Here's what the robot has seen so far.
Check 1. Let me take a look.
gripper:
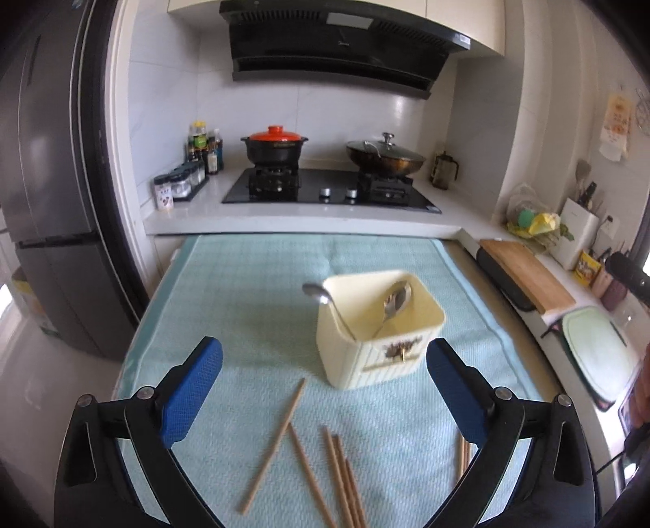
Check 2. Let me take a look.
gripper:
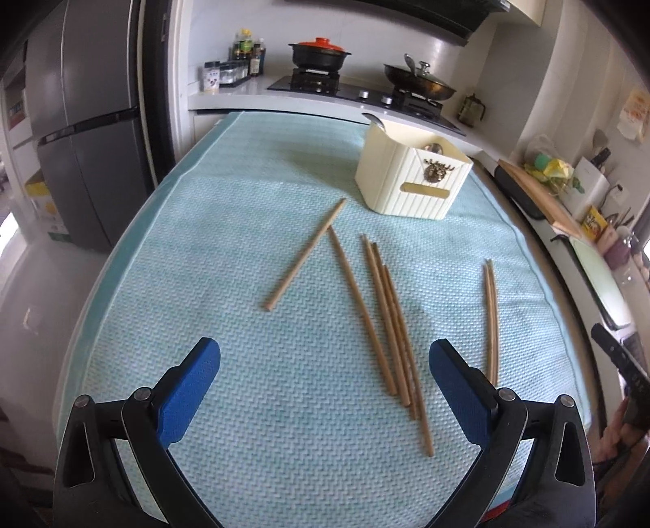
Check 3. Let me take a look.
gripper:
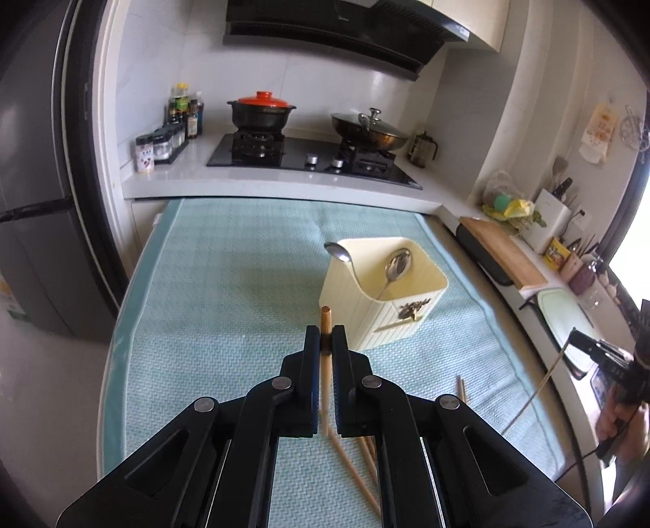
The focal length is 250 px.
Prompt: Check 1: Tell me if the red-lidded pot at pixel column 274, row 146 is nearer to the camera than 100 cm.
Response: yep

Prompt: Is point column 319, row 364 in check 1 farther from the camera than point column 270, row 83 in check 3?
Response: nope

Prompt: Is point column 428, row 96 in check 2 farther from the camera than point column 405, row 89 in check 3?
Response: nope

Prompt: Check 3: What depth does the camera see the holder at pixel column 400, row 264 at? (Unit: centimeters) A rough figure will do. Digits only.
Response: 44

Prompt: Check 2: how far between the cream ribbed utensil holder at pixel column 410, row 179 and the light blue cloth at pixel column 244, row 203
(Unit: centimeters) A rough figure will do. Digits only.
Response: 26

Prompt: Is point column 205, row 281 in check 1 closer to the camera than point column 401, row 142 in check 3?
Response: yep

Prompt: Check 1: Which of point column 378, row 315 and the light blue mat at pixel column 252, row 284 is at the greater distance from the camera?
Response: light blue mat at pixel column 252, row 284

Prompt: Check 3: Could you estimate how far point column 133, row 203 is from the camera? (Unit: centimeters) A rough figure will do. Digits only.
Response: 57

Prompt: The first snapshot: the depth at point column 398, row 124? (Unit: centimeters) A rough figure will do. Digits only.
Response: 107

